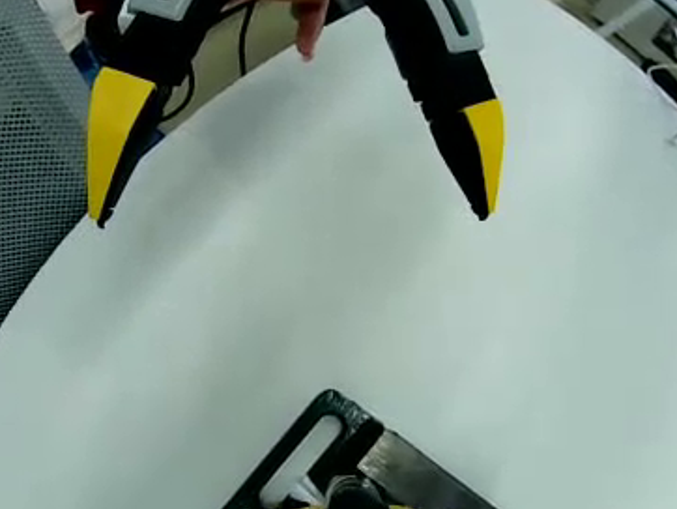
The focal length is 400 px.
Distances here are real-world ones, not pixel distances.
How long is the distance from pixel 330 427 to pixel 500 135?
6.04 inches

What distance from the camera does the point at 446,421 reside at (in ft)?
0.607

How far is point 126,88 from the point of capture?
10.8cm

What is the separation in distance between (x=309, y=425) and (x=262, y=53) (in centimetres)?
140.8

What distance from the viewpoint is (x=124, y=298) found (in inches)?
7.80

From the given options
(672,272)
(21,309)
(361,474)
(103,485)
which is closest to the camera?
(361,474)

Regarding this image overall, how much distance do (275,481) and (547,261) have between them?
0.671 feet

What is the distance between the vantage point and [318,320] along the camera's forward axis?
0.201 metres

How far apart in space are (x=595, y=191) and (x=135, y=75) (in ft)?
0.982

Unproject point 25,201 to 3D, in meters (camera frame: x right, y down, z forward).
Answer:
(-0.209, -0.046, 0.205)

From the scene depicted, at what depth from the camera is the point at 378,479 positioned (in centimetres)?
13.2

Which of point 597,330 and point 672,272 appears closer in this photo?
point 597,330

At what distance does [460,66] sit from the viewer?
0.138 metres

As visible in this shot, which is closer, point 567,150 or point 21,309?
point 21,309

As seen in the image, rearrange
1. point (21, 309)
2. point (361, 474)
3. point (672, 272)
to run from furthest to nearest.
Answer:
point (672, 272) > point (21, 309) > point (361, 474)

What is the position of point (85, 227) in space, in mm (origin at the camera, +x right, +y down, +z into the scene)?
(-158, -23, 214)

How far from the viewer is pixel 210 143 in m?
0.242

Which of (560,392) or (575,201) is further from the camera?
(575,201)

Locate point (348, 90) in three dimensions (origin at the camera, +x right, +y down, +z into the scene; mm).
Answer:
(7, -118, 268)

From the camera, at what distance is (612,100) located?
314 millimetres

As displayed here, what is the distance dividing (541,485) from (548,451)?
0.066ft

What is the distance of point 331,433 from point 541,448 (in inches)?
4.71

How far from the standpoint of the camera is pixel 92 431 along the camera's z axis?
0.550 feet
